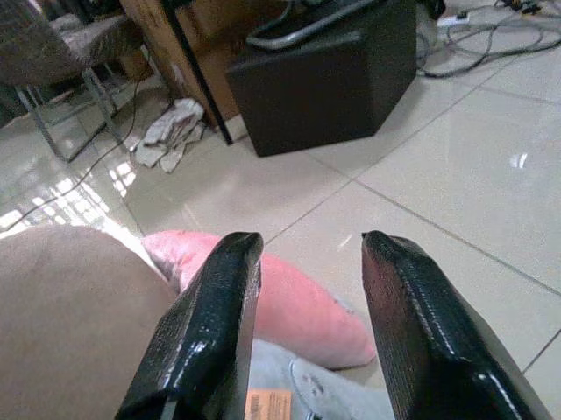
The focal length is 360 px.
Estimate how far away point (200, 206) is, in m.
0.998
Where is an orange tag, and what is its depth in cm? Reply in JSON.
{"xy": [266, 404], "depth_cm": 27.5}
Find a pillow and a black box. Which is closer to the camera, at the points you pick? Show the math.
Pillow: pixel (299, 317), depth ≈ 47.5 cm
Black box: pixel (326, 91), depth ≈ 91.0 cm
Compare the depths: 47.5 < 91.0
Answer: pillow
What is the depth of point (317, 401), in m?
0.293
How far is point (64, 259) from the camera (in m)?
0.444
